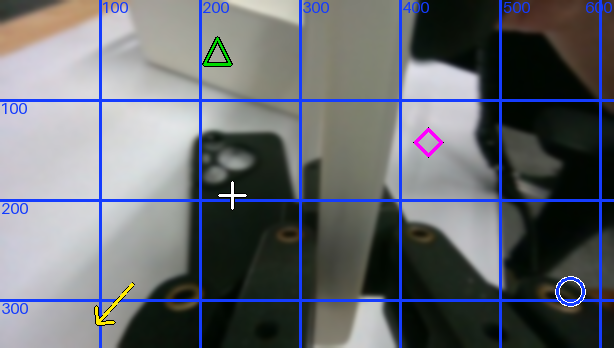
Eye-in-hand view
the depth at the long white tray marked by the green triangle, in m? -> The long white tray marked by the green triangle appears at a camera distance of 0.295 m.
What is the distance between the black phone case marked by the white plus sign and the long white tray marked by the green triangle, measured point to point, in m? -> The distance from the black phone case marked by the white plus sign to the long white tray marked by the green triangle is 0.147 m.
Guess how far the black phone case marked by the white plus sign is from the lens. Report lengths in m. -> The distance from the camera to the black phone case marked by the white plus sign comes out to 0.234 m.
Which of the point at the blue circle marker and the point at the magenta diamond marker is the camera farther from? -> Depth comparison of the point at the blue circle marker and the point at the magenta diamond marker: the farther is the point at the magenta diamond marker.
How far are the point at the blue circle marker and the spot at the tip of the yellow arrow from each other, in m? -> A straight line from the point at the blue circle marker to the spot at the tip of the yellow arrow would be 0.214 m long.
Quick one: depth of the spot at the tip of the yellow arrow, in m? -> The spot at the tip of the yellow arrow appears at a camera distance of 0.176 m.
